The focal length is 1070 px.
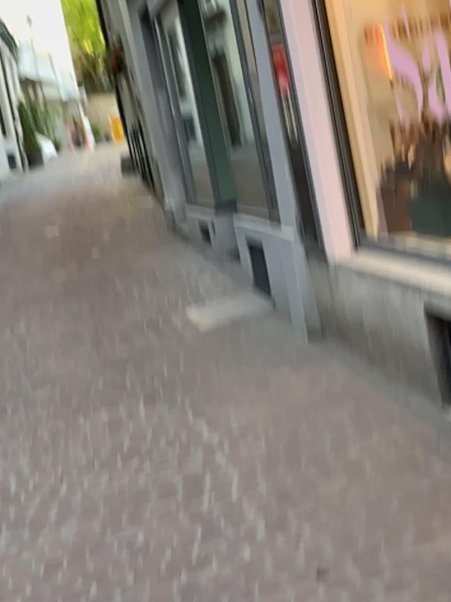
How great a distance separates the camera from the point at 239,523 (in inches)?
148

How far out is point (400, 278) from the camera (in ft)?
14.9

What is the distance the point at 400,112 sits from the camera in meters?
4.57

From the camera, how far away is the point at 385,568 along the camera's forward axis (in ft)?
10.4

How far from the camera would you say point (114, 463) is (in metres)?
4.73

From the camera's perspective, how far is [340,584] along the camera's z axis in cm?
315

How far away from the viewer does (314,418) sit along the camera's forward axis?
15.3 ft
